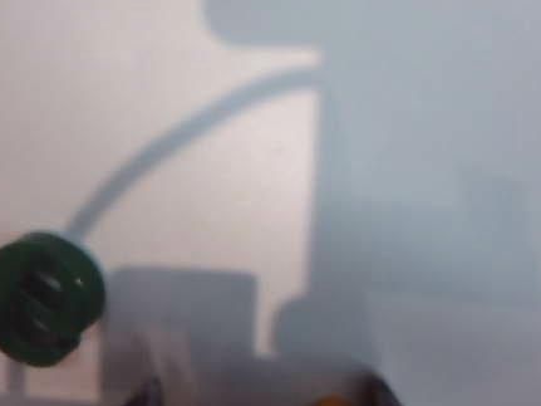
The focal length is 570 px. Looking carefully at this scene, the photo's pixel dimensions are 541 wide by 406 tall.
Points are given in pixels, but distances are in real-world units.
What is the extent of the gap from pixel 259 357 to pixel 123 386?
2.7 cm

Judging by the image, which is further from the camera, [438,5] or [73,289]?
[73,289]

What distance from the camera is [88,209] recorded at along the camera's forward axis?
0.106 meters

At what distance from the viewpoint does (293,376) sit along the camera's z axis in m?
0.106

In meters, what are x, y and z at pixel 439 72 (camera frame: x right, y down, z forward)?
(0.027, -0.021, 0.087)

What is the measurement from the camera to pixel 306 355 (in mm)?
104

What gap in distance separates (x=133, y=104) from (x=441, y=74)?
2.04 inches

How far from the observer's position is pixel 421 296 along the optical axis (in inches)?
3.81

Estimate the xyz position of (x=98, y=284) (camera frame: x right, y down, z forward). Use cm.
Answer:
(-3.1, 1.5, 10.8)

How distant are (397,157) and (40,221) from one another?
0.215 feet

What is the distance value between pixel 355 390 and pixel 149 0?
7.6cm

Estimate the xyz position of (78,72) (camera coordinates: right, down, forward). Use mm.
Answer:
(-33, -23, 101)

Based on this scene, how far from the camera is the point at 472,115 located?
88mm

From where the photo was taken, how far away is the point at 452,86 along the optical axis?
87 mm

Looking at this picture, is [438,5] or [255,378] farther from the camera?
[255,378]

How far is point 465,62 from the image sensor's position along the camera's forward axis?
0.086m

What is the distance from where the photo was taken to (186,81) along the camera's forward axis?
0.097m

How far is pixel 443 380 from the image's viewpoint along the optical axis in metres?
0.099

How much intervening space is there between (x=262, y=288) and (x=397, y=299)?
0.024 meters
